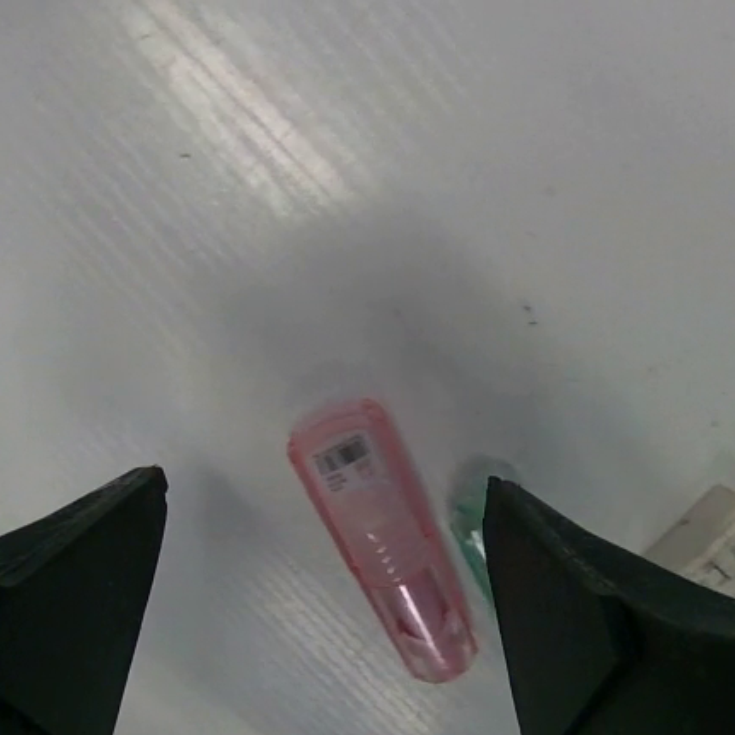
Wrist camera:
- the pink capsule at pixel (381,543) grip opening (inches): 1.0
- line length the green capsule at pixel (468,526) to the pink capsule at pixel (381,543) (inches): 1.0
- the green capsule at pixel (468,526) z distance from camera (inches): 7.0
